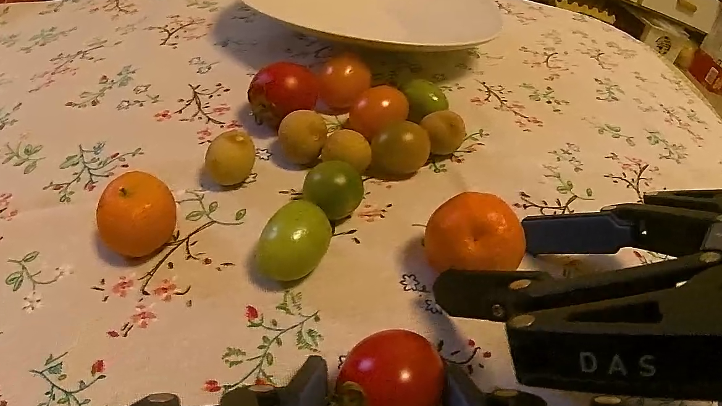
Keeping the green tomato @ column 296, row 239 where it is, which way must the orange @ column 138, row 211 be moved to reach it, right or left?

right

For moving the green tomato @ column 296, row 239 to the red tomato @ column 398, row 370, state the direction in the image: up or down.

down

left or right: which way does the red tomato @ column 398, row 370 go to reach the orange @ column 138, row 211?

left

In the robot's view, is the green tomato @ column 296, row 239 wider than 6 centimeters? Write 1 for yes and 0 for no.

0

